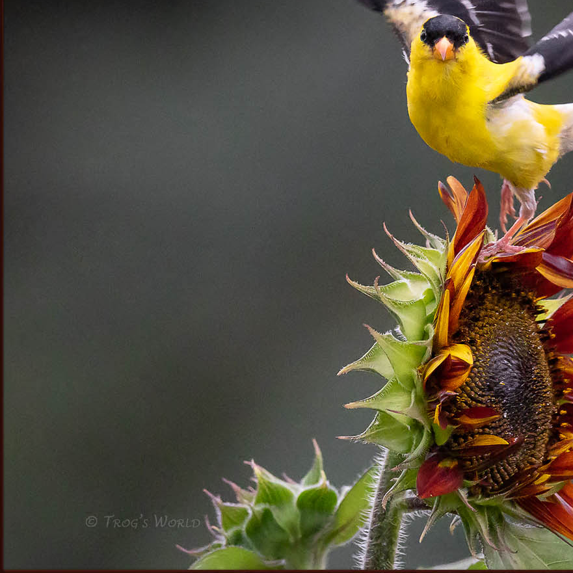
(1) How far does the camera sit from the sunflower seen at <502, 369>? Answer in cm. Roughly is fine.
Solution: 38 cm
